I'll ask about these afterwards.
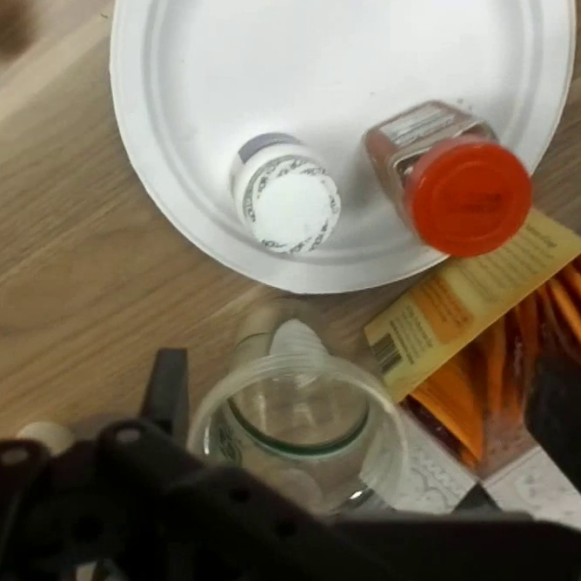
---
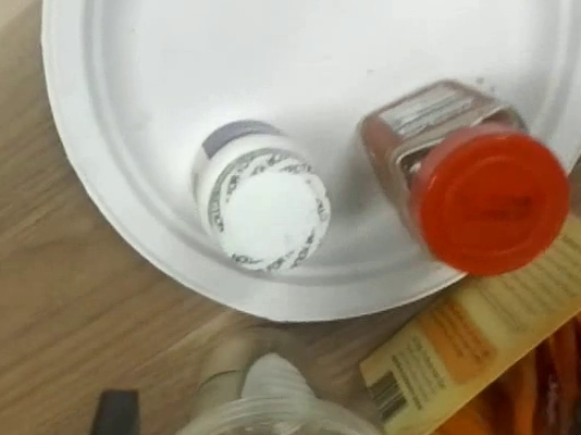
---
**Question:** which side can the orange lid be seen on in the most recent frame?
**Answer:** Right.

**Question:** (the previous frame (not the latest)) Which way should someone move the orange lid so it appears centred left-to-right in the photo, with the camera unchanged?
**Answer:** Left.

